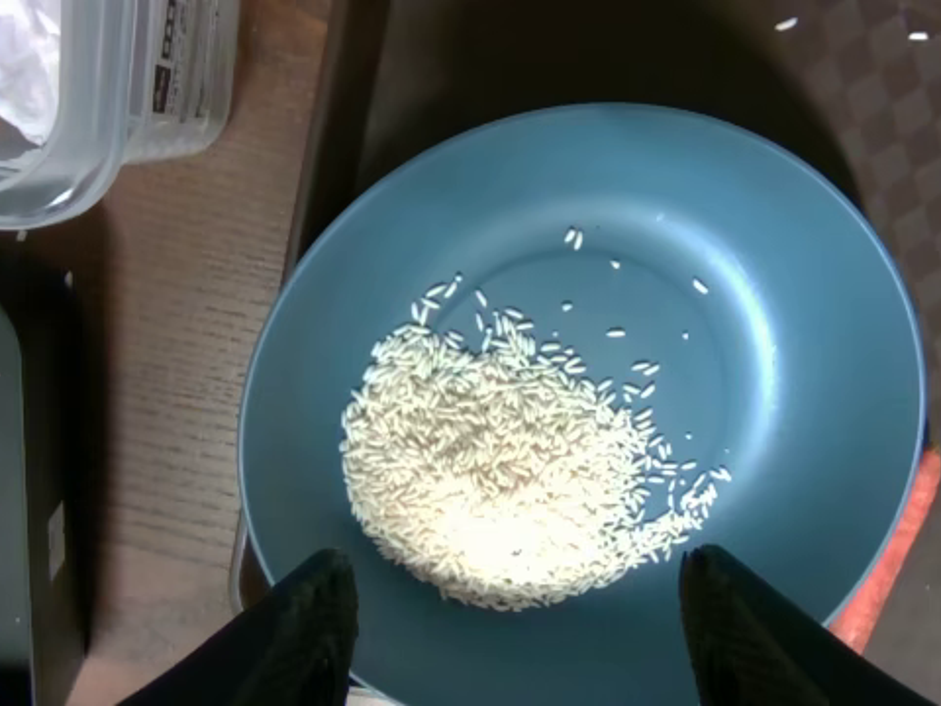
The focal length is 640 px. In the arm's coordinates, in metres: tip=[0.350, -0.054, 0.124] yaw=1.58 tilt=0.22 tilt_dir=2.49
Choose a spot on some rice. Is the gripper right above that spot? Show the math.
Rice: pixel (496, 459)
Going straight down, the gripper lands at: (466, 349)
Error right in the image ≈ 0.011 m
Error up in the image ≈ -0.040 m
Image right, in the arm's axes = (cos(yaw), sin(yaw)) = (cos(1.58), sin(1.58)) = (-0.009, 1.000)
Image up, in the arm's axes = (-sin(yaw), cos(yaw)) = (-1.000, -0.009)
Move = error right × image right + error up × image up = 0.011 × (-0.009, 1.000) + (-0.040) × (-1.000, -0.009) = (0.040, 0.011) m
New position = tip + move = (0.350, -0.054) + (0.040, 0.011) = (0.390, -0.043) m
Length of the move = √(0.040² + 0.011²) = 0.041 m
Lined up (within 0.02 m)? 0.041 ≥ 0.02, so no
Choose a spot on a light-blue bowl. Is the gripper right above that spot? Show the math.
Light-blue bowl: pixel (792, 379)
Going straight down, the gripper lands at: (466, 349)
Error right in the image ≈ 0.114 m
Error up in the image ≈ -0.011 m
Image right, in the arm's axes = (cos(yaw), sin(yaw)) = (cos(1.58), sin(1.58)) = (-0.009, 1.000)
Image up, in the arm's axes = (-sin(yaw), cos(yaw)) = (-1.000, -0.009)
Move = error right × image right + error up × image up = 0.114 × (-0.009, 1.000) + (-0.011) × (-1.000, -0.009) = (0.010, 0.114) m
New position = tip + move = (0.350, -0.054) + (0.010, 0.114) = (0.360, 0.060) m
Length of the move = √(0.010² + 0.114²) = 0.114 m
Lined up (within 0.02 m)? 0.114 ≥ 0.02, so no
